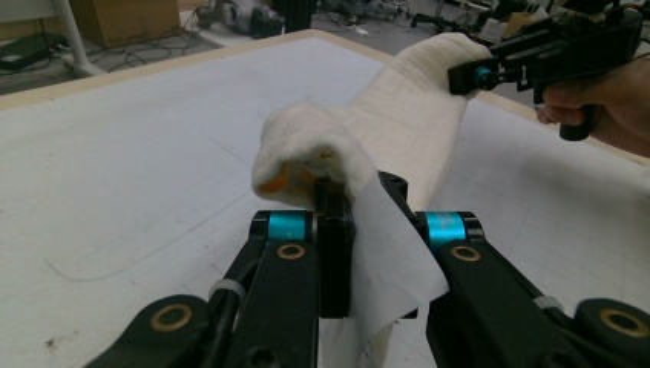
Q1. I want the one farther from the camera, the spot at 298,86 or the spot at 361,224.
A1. spot at 298,86

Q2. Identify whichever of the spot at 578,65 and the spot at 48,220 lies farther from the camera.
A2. spot at 578,65

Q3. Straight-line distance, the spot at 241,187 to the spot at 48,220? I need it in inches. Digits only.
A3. 4.9

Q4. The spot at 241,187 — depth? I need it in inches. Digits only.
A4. 10.2

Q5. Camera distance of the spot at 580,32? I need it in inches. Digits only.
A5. 9.7

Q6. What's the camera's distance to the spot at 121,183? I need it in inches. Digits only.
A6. 9.7

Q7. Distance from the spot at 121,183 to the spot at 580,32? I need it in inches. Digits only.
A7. 14.2

